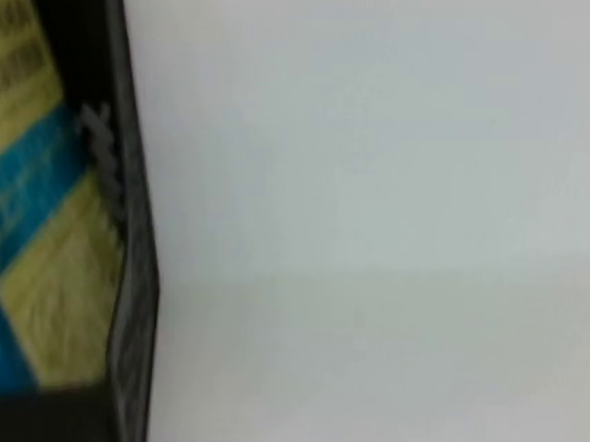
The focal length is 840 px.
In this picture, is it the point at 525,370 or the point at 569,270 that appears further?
the point at 569,270

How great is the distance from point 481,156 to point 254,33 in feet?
0.557

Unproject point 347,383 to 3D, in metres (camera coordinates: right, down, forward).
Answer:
(0.031, 0.095, 0.487)

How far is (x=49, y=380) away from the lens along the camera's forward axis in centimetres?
38.8

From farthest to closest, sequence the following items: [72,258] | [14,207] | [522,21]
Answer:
[522,21], [72,258], [14,207]

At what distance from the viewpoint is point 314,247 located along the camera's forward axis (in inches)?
23.27

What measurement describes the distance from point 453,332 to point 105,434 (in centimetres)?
25.8

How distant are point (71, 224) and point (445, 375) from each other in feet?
0.758

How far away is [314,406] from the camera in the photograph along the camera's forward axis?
0.468m

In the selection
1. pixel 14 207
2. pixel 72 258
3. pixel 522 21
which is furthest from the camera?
pixel 522 21

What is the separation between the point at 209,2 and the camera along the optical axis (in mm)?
518

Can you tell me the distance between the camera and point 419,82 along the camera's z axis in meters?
0.539

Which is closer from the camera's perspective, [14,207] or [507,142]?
[14,207]

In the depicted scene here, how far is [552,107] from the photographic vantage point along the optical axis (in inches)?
21.50

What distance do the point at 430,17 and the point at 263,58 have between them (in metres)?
0.107

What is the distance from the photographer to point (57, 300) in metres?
0.423

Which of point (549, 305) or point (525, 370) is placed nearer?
point (525, 370)

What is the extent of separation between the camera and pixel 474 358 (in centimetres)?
50.6

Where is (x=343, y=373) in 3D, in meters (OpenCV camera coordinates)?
(0.029, 0.091, 0.496)

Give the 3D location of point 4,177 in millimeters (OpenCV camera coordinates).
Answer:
(-134, -20, 397)

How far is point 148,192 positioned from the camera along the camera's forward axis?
1.858ft

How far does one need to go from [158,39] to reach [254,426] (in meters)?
0.244

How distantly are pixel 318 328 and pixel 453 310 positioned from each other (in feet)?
0.307
